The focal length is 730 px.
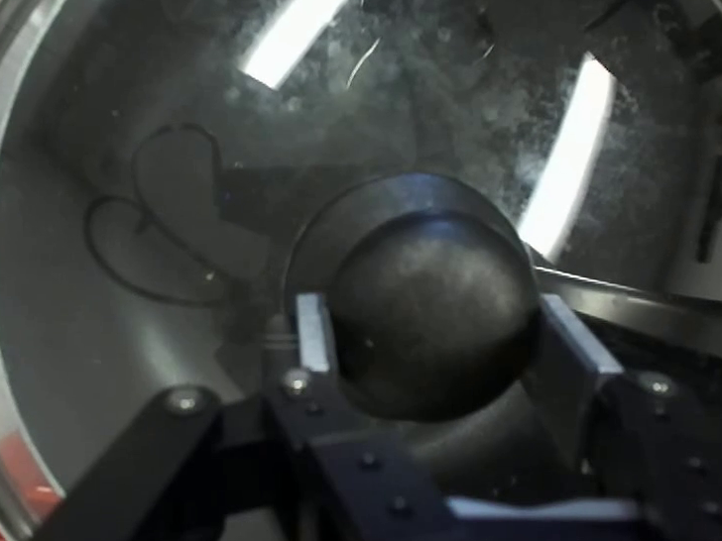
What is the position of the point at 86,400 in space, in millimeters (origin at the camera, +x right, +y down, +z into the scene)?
(-76, 36, 197)

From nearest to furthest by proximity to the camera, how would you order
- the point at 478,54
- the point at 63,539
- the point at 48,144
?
the point at 63,539, the point at 48,144, the point at 478,54

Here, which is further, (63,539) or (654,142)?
(654,142)

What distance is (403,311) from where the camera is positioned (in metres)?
0.160

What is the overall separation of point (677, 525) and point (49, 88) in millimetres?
175

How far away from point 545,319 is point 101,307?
0.390 ft

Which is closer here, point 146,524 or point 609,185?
point 146,524

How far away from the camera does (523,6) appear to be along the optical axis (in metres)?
0.216

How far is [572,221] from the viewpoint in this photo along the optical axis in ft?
0.735

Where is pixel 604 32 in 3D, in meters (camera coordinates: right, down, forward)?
(0.071, -0.070, 0.221)

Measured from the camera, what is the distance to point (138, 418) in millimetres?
110

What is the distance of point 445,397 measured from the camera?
0.162m

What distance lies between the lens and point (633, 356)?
0.749ft

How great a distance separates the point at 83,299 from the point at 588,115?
6.16 inches

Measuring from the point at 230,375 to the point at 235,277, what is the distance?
28 millimetres

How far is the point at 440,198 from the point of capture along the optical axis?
0.172 meters

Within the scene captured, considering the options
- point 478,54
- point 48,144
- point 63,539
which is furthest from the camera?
point 478,54

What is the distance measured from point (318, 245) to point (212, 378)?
0.059 m

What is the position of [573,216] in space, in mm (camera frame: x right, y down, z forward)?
(63, -16, 224)

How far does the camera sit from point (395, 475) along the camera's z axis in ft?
0.313

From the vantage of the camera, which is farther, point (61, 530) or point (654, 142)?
point (654, 142)

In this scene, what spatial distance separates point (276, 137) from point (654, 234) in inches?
4.62

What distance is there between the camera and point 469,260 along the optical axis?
6.38 inches
